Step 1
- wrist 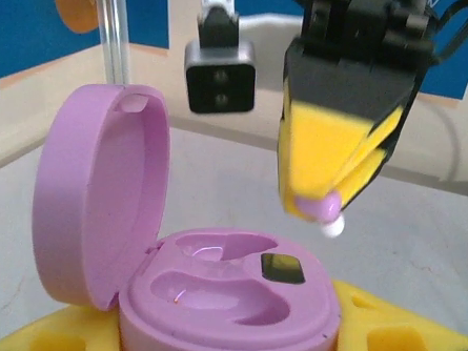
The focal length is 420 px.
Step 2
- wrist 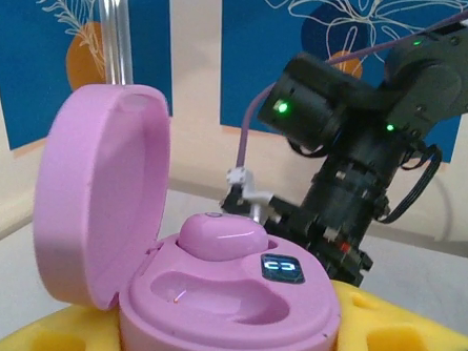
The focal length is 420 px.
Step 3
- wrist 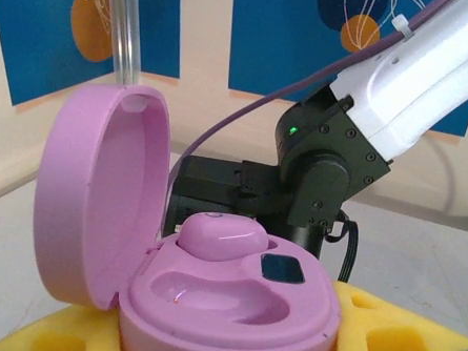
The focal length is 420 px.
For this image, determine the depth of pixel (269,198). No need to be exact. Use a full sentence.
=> Relative to the camera, pixel (269,198) sits at a depth of 30 centimeters.
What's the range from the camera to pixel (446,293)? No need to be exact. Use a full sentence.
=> The distance between the camera and pixel (446,293) comes out to 52 centimeters.
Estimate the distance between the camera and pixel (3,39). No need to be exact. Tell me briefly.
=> The range from the camera to pixel (3,39) is 60 centimeters.
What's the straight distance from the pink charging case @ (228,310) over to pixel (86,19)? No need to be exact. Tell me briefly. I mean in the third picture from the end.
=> The pink charging case @ (228,310) and pixel (86,19) are 81 centimeters apart.
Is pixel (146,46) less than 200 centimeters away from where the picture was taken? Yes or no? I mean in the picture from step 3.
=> yes
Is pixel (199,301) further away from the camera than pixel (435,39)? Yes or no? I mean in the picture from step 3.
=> no
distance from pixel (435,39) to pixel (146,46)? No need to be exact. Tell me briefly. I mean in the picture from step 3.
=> The Euclidean distance from pixel (435,39) to pixel (146,46) measures 69 centimeters.
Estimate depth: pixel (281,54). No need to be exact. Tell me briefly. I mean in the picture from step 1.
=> The distance between the lens and pixel (281,54) is 24 centimeters.
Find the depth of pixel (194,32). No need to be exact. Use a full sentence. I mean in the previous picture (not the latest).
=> From where the picture was taken, pixel (194,32) is about 77 centimeters away.
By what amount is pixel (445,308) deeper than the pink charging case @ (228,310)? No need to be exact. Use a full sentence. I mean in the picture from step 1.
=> Subtracting the depth of the pink charging case @ (228,310) from that of pixel (445,308) gives 37 centimeters.
